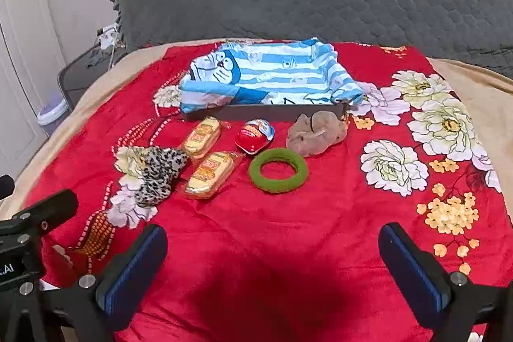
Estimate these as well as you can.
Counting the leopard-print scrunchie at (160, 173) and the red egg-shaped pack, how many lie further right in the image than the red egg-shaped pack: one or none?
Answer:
None
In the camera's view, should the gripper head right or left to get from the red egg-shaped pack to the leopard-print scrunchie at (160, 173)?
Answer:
Left
